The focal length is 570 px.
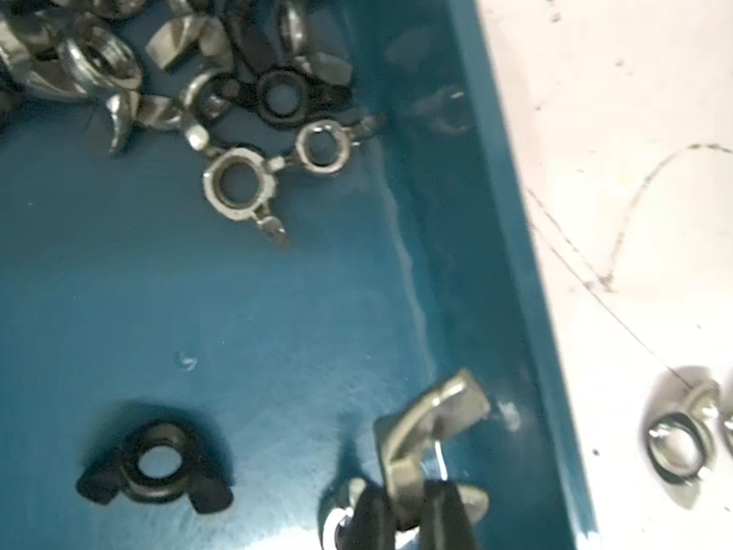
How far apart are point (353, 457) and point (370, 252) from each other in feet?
0.19

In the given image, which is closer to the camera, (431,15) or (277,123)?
(431,15)

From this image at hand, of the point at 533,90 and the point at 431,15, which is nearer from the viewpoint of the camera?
the point at 431,15

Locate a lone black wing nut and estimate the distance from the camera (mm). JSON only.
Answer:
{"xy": [157, 474], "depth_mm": 170}

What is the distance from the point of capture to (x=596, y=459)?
19.2 cm

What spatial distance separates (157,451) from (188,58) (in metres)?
0.10

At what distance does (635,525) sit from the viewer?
0.20 metres

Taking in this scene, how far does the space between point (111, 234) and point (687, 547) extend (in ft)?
0.69

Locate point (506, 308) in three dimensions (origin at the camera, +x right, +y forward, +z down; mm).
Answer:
(30, 122, 6)

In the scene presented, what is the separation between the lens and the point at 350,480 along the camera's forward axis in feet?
0.59

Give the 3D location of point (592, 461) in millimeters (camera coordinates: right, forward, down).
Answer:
(75, 192, 56)

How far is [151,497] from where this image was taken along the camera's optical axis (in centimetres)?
16.0

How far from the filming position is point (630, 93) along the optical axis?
174mm

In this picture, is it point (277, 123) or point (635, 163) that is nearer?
point (277, 123)

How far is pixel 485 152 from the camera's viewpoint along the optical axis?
0.11 m

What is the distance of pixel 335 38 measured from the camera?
0.16 meters

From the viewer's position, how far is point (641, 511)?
197 millimetres

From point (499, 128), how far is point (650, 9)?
4.19 inches

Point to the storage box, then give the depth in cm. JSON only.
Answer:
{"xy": [491, 192], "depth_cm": 11.1}

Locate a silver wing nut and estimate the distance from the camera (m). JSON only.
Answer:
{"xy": [419, 431], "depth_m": 0.102}
